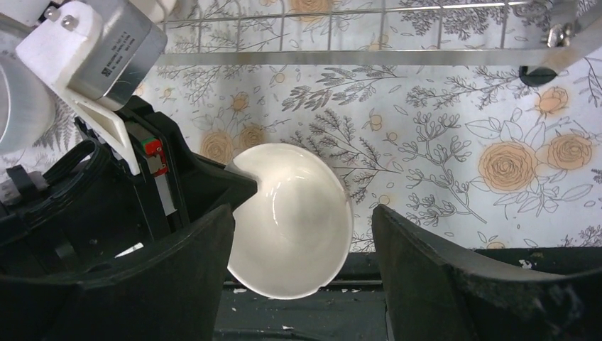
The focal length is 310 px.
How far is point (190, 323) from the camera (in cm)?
9.4
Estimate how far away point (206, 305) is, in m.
0.11
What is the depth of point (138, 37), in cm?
13.0
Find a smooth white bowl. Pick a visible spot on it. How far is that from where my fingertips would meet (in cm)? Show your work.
Where the fingertips would meet: pixel (302, 212), depth ≈ 14.9 cm
Smooth white bowl: pixel (293, 230), depth ≈ 25.4 cm
Ahead = object depth − fingertip depth = 25.4 − 14.9 = 10.5 cm
Right of the fingertips ≈ -0.8 cm
Down from the fingertips ≈ 2.8 cm
Straight-line distance = √(ahead² + right² + down²) = √(10.5² + (-0.8)² + 2.8²) = 10.9 cm
